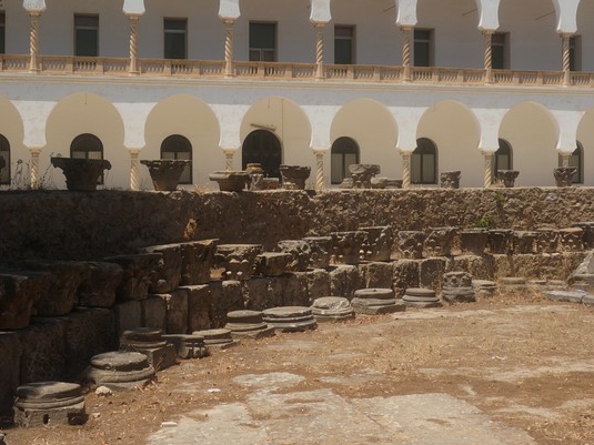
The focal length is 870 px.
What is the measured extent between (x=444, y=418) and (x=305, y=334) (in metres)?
5.48

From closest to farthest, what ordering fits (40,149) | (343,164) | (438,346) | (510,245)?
(438,346) → (510,245) → (40,149) → (343,164)

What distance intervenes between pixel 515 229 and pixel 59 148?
14601 millimetres

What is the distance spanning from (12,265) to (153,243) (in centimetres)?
312

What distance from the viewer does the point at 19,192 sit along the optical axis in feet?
40.1

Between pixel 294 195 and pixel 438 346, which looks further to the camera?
pixel 294 195

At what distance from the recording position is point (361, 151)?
2998 centimetres

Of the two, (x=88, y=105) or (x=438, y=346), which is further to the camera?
(x=88, y=105)

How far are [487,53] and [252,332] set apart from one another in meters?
17.8

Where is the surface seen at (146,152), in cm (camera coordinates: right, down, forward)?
(-476, -222, 2781)

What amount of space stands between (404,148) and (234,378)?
1806cm

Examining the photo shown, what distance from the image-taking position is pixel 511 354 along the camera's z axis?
1184 centimetres

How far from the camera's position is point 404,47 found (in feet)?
91.5

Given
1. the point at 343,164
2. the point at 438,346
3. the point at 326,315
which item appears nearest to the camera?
the point at 438,346

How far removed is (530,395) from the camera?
946 centimetres

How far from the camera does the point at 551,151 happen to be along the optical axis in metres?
31.6

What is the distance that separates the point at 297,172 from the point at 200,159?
422 inches

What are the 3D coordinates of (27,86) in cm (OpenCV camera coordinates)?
(-769, -391, 2520)

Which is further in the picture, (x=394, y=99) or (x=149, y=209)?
(x=394, y=99)

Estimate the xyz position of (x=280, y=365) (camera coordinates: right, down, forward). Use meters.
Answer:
(-0.21, 1.86, 11.38)

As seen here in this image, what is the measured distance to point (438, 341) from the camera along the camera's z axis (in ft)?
42.2

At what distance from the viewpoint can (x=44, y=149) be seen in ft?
88.0

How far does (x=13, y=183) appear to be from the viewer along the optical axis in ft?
84.0
